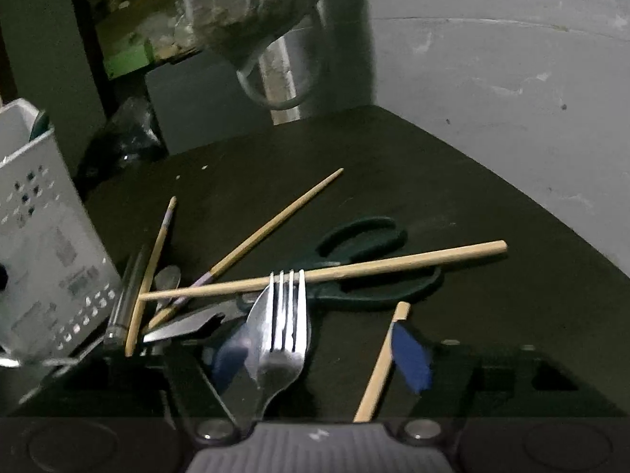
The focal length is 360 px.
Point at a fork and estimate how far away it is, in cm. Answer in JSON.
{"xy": [284, 330], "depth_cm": 17.8}
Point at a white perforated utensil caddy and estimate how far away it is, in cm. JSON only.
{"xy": [51, 311], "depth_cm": 18.5}
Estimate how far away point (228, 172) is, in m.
0.400
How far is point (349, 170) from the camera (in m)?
0.345
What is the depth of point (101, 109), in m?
1.562
